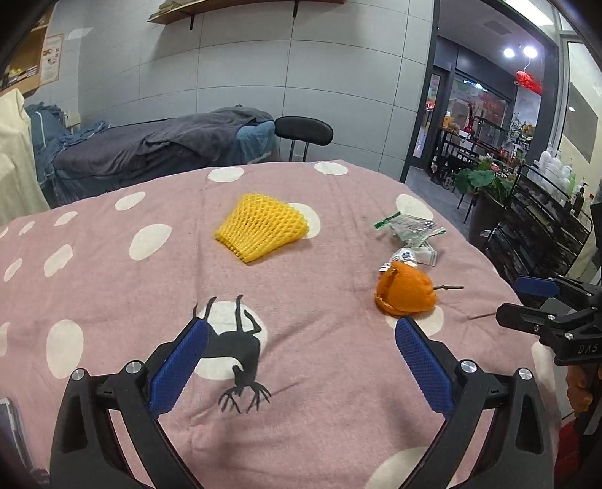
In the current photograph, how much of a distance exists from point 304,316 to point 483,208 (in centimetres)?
221.7

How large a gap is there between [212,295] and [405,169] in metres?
1.317

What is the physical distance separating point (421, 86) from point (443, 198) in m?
2.412

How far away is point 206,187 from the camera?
0.360 metres

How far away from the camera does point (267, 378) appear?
0.143 meters

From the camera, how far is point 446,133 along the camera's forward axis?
10.620ft

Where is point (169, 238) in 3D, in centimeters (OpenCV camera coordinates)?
(-16.7, -0.8, 26.4)

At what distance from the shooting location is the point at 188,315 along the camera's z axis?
0.184 m

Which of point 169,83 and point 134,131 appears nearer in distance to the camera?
point 134,131

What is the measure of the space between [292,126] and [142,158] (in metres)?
0.738

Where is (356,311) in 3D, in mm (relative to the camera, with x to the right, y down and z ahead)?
(58, 70, 233)

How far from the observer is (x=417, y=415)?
117mm

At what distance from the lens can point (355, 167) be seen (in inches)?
18.04

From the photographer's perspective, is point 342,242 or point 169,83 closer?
point 342,242

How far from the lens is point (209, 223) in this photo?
0.287 m

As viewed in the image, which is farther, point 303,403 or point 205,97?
point 205,97

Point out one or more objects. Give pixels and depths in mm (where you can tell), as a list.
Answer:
- yellow foam fruit net [261,229]
- clear green-edged plastic wrapper [410,227]
- pink dotted bedspread [111,286]: 203 mm
- black rack [545,225]
- orange peel [405,293]: 224 mm
- black stool [303,130]: 1082 mm

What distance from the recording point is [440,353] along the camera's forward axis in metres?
0.073
